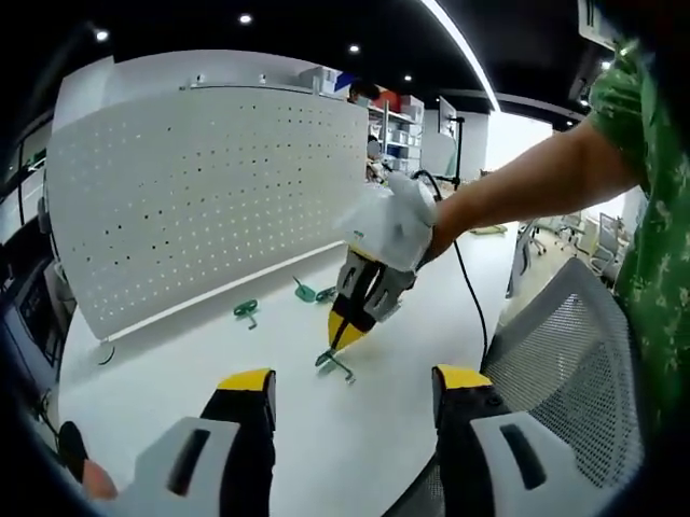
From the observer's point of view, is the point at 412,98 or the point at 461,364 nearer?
the point at 461,364

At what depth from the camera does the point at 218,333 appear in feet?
0.964

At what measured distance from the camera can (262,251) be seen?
439mm

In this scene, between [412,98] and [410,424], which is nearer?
[410,424]

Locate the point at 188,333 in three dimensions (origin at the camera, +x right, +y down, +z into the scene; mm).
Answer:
(-258, 110, 282)

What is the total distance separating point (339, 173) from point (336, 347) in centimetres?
41.1

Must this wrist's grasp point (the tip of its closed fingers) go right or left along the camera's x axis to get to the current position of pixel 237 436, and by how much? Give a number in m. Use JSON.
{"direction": "left", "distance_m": 0.034}

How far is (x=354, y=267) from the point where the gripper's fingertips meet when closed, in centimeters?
13.4

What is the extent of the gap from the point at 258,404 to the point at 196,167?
0.361 meters

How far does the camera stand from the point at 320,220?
531 millimetres

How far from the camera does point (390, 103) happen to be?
384.3cm

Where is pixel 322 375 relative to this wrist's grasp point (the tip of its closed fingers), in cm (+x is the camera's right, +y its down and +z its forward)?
(-3.1, 8.4, 12.7)

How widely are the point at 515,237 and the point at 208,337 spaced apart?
104.6cm

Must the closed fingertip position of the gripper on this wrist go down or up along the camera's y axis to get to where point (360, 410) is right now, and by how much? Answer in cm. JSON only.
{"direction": "down", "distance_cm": 10.8}

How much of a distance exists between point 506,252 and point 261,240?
0.706 meters

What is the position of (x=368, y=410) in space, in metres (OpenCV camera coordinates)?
(0.019, 0.158, 0.208)

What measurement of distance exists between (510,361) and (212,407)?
0.328m

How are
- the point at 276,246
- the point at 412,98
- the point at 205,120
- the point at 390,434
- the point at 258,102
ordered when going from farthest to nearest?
1. the point at 412,98
2. the point at 276,246
3. the point at 258,102
4. the point at 205,120
5. the point at 390,434

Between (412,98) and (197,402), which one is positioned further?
(412,98)

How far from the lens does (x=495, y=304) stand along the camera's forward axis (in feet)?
1.235

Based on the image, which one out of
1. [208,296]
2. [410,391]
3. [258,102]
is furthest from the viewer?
[208,296]

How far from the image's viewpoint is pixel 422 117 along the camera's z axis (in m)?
4.153

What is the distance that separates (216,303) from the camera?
357 millimetres

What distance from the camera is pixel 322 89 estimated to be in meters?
2.263

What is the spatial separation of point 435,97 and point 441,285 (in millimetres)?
5697

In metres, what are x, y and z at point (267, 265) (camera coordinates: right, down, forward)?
(-0.175, 0.003, 0.460)

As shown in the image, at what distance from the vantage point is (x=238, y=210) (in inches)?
14.49
